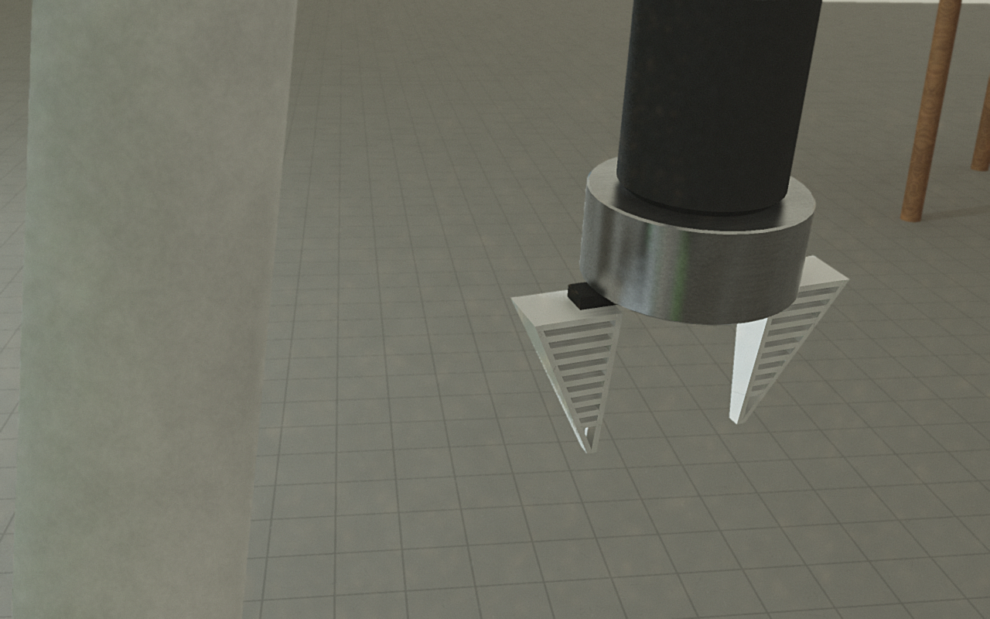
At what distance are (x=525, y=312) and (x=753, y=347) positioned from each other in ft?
0.348

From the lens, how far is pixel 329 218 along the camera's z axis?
4.635 ft

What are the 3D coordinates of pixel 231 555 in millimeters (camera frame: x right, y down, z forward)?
(-52, 49, 204)

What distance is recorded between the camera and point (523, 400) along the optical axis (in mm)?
928

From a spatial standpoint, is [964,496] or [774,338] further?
[964,496]

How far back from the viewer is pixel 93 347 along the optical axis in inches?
7.01

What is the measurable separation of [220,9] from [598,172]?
24.1 cm

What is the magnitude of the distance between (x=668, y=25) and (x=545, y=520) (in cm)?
48.4

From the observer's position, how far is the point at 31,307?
18.3 centimetres

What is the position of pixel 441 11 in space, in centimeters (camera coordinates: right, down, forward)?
(-19.4, -107.6, 373.5)

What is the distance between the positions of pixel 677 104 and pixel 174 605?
0.751ft

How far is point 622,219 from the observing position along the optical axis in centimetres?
36.2

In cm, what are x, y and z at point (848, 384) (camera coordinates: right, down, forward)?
(33.3, 7.0, 97.5)

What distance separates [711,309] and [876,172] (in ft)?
4.884

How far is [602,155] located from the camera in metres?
1.786

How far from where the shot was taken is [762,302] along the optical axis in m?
0.367

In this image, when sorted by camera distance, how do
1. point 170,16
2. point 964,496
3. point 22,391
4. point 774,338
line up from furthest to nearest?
point 964,496 > point 774,338 > point 22,391 > point 170,16

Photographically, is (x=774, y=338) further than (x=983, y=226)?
No

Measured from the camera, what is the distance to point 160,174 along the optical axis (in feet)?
0.566

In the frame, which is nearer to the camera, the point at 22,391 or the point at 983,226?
the point at 22,391

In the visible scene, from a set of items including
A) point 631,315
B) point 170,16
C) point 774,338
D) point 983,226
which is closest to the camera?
point 170,16

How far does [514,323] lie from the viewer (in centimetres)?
108.9

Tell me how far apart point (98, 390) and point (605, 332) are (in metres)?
0.235
